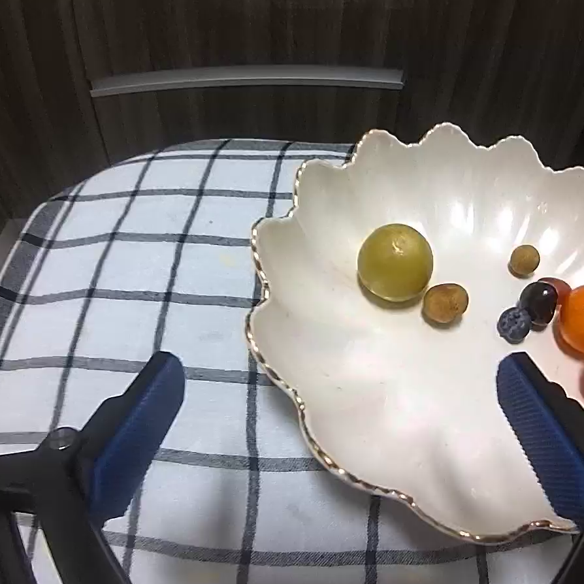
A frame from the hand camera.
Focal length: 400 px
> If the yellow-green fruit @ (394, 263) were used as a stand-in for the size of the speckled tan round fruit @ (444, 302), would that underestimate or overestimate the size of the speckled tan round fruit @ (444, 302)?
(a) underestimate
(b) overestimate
(b) overestimate
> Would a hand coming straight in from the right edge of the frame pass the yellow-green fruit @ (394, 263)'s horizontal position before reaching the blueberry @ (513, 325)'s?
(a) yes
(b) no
(b) no
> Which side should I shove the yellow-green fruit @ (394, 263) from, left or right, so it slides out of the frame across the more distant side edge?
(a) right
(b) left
(a) right
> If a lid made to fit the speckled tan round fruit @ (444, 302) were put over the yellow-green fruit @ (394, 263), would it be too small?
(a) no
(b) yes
(b) yes
